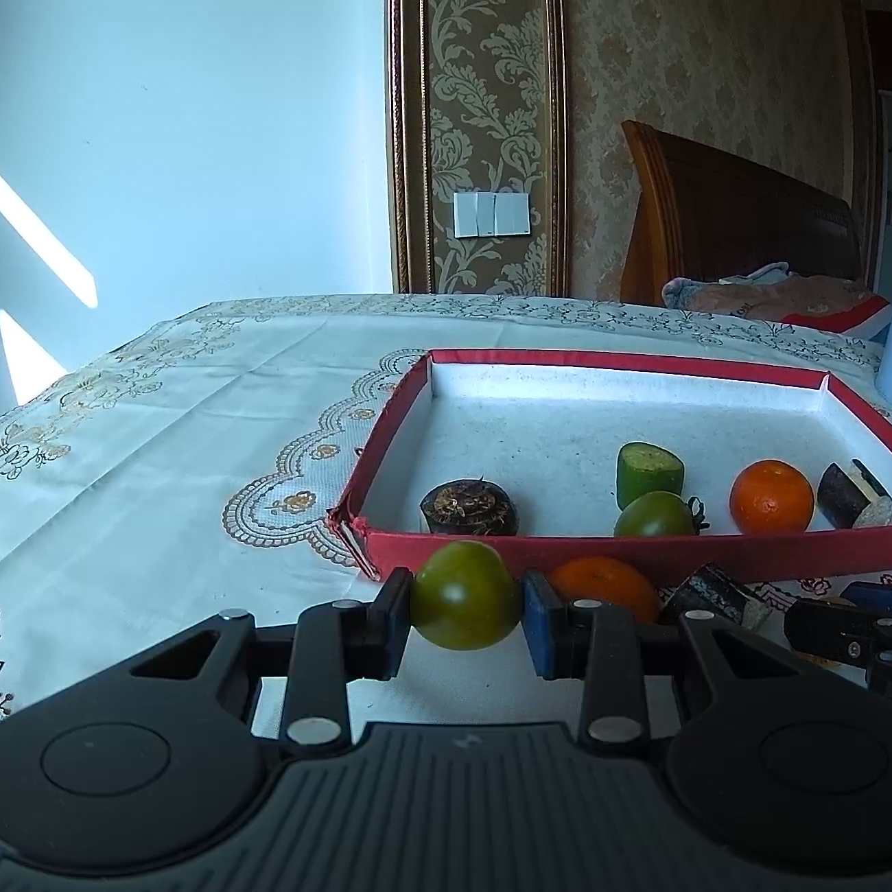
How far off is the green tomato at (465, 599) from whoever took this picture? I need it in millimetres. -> That's 133 millimetres.
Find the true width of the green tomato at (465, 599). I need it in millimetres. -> Somewhere near 30 millimetres.
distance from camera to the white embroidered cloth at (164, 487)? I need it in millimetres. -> Approximately 268 millimetres.
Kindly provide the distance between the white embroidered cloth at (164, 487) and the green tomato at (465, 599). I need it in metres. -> Roughly 0.225 metres.
